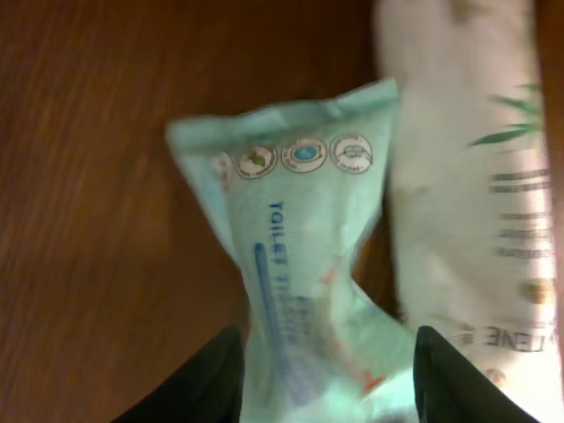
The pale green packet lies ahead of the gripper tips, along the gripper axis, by 5.3 cm.
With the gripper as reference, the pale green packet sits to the left.
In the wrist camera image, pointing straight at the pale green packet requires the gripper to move up.
